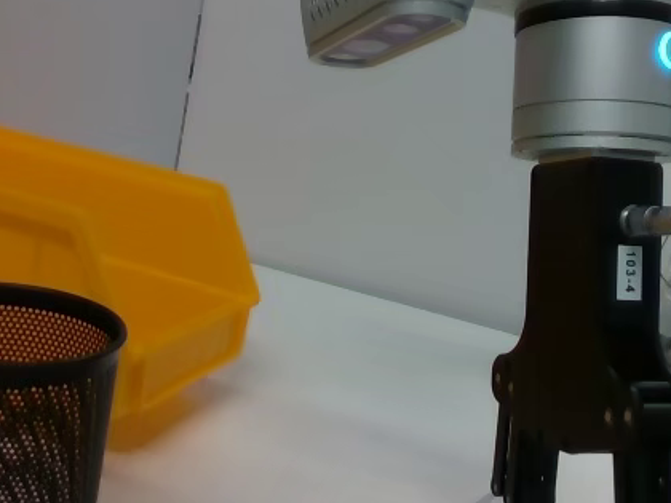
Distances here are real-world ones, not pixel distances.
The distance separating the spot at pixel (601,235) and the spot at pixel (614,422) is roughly 2.5 in.
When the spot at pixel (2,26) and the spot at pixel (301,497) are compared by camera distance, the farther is the spot at pixel (2,26).
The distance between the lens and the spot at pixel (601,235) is 13.5 in.
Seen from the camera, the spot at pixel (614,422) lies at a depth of 13.1 in.
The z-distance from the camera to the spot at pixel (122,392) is 18.0 in.
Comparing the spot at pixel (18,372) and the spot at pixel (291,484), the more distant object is the spot at pixel (291,484).
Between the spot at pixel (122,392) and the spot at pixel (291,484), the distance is 3.8 in.
